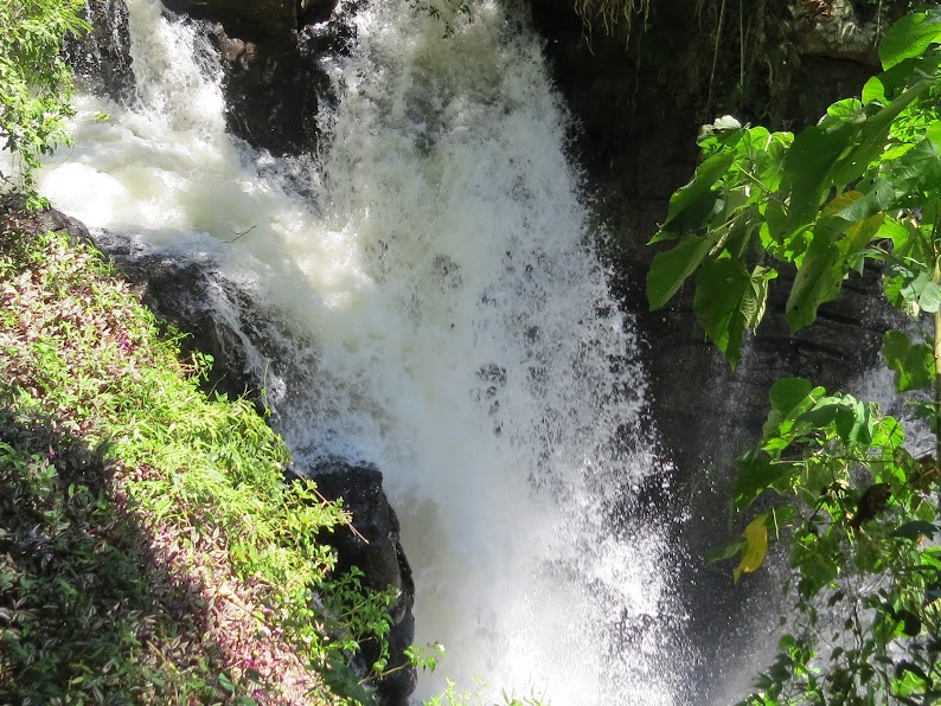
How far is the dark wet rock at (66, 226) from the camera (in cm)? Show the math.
Edges: (39, 216), (91, 235)
True size: about 33.7 cm
Apparent size = sqrt((91 - 39)^2 + (235 - 216)^2) = 55 px
Focal length: about 950 px
Depth = focal length * true size / apparent size = 950 * 33.7 / 55 = 582.1 cm
